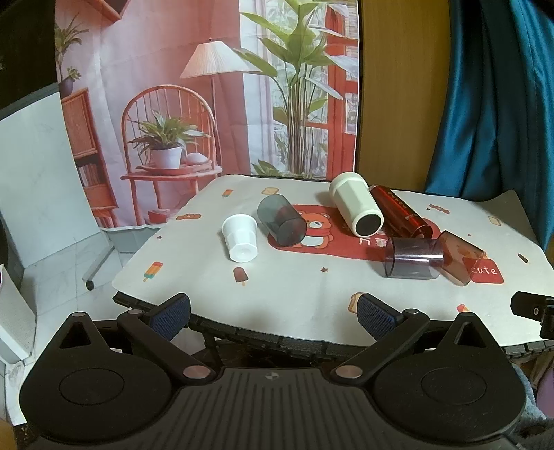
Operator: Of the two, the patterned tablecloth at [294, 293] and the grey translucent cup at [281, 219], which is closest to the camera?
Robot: the patterned tablecloth
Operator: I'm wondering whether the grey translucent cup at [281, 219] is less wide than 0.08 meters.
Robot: yep
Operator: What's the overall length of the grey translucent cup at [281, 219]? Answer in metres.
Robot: approx. 0.11 meters
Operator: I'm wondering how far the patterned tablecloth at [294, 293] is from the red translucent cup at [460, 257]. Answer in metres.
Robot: approx. 0.30 meters
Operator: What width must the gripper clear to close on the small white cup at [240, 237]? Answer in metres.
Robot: approx. 0.06 meters
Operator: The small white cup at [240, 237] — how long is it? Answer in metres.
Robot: approx. 0.09 meters
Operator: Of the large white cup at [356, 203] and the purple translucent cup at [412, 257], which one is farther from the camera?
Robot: the large white cup
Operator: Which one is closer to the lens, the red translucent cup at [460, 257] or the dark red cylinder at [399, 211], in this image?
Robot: the red translucent cup
